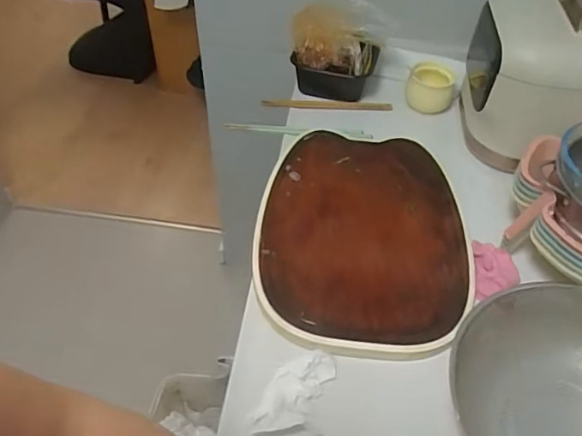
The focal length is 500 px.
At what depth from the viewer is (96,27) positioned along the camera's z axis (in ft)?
7.660

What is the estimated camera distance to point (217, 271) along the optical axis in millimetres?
1692

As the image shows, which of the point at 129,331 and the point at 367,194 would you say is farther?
the point at 129,331

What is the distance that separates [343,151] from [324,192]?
105mm

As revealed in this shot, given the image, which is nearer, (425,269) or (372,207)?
(425,269)

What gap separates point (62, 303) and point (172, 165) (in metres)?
0.611

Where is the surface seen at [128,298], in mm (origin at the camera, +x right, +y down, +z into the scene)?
(-564, 276, 1803)

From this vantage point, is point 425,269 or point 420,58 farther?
point 420,58

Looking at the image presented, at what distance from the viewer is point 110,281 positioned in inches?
70.57

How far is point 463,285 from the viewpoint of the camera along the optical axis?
64.0cm

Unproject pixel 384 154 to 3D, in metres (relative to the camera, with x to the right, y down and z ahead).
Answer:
(0.153, -0.103, 0.805)

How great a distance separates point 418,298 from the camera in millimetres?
629

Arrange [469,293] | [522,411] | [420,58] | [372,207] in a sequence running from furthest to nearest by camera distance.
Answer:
[420,58]
[372,207]
[469,293]
[522,411]

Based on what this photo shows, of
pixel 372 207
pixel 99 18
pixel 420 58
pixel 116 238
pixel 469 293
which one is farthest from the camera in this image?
pixel 99 18

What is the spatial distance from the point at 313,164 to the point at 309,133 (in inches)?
2.93

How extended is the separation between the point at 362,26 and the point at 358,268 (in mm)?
425

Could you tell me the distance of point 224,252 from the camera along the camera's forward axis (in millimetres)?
1656

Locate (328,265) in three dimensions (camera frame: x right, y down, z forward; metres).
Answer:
(0.050, 0.060, 0.659)

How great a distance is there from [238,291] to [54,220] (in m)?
0.685

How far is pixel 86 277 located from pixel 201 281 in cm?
41.4

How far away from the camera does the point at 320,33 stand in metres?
0.893

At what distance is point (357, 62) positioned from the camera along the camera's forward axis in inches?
34.56

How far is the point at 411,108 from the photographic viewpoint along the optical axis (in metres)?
0.888
